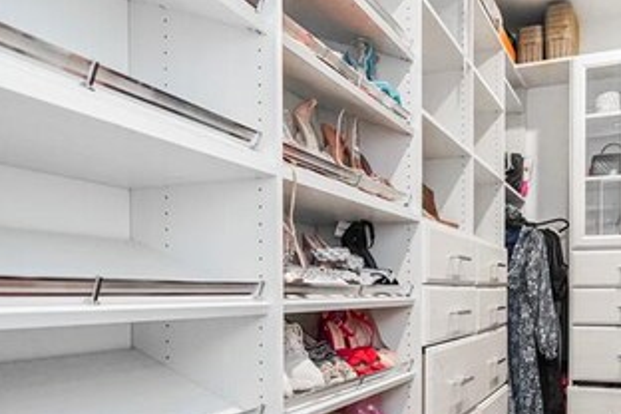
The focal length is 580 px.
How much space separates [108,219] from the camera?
3.84 feet

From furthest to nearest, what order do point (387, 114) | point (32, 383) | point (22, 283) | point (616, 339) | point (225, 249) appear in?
point (616, 339) > point (387, 114) > point (225, 249) > point (32, 383) > point (22, 283)

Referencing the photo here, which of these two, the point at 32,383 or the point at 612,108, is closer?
the point at 32,383

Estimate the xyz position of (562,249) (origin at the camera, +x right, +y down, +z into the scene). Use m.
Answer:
(1.37, 0.23, 3.04)

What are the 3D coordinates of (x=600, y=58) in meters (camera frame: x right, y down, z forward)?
(1.47, -0.74, 2.94)

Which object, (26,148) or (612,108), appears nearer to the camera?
(26,148)

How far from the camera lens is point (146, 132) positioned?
87 centimetres

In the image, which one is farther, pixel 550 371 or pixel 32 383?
pixel 550 371

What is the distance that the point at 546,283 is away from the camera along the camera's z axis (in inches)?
108

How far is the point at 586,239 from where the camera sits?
2842 millimetres

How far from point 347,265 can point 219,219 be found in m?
0.47

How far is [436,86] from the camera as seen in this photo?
2474 mm

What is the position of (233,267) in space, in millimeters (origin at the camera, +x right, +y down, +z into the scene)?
(-138, 118, 1112)

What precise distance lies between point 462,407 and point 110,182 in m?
1.42

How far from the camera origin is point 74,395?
3.04ft

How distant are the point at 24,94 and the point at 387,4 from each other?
141 centimetres

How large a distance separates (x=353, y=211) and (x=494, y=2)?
190 cm

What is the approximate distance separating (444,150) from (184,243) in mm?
1413

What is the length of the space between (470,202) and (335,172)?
1.16 metres

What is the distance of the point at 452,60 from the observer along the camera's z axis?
238 cm

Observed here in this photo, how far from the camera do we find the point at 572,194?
292 centimetres

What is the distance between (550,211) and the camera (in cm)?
332

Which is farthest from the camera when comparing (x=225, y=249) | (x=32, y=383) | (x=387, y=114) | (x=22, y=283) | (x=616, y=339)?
(x=616, y=339)
